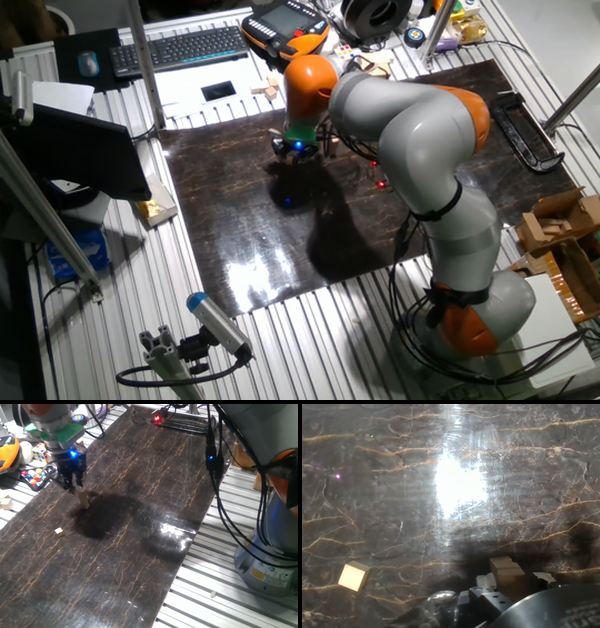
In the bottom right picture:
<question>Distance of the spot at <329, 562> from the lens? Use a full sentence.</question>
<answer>The spot at <329, 562> lies at roughly 11.2 in from the camera.</answer>
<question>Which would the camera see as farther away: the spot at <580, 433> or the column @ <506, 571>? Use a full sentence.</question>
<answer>Looking at the spot at <580, 433> and the column @ <506, 571>, the one further back is the spot at <580, 433>.</answer>
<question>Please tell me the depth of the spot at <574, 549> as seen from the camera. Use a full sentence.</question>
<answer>The distance from the camera to the spot at <574, 549> is 10.8 in.</answer>
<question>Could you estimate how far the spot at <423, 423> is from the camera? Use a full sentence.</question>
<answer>Looking through the camera, the spot at <423, 423> is about 11.0 in away.</answer>
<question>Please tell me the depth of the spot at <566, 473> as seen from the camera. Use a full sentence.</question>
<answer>From where the picture was taken, the spot at <566, 473> is about 10.8 in away.</answer>
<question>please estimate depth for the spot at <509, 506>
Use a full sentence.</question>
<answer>The range from the camera to the spot at <509, 506> is 10.9 in.</answer>
